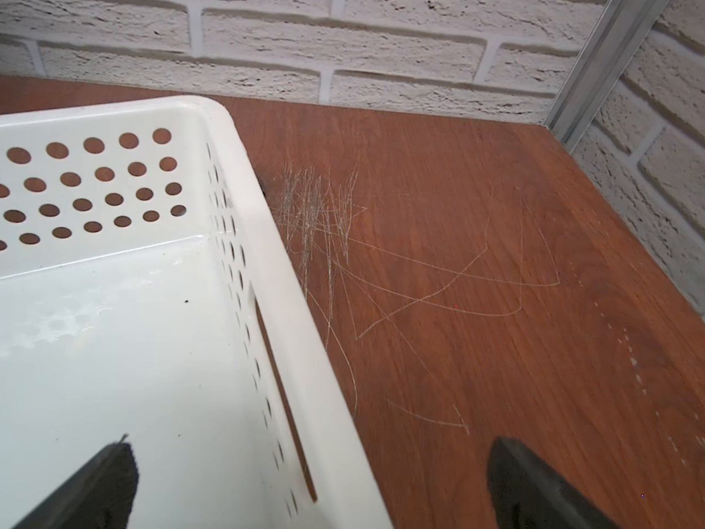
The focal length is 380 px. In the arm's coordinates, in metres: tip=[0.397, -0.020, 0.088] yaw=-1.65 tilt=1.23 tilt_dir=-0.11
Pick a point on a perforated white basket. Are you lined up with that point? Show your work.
Perforated white basket: at (0, 125)
Going straight down, the gripper lands at: (315, 468)
Offset right in the image: about -0.152 m
Offset up in the image: about 0.132 m
Image right, in the arm's axes = (cos(yaw), sin(yaw)) = (cos(-1.65), sin(-1.65)) = (-0.079, -0.997)
Image up, in the arm's axes = (-sin(yaw), cos(yaw)) = (0.997, -0.079)
Move = offset right * image right + offset up * image up = -0.152 * (-0.079, -0.997) + 0.132 * (0.997, -0.079) = (0.144, 0.141) m
Target = tip + move = (0.397, -0.020) + (0.144, 0.141) = (0.541, 0.121) m
Length of the move = sqrt(0.144^2 + 0.141^2) = 0.202 m
Lined up (within 0.02 m)? 0.202 >= 0.02, so no
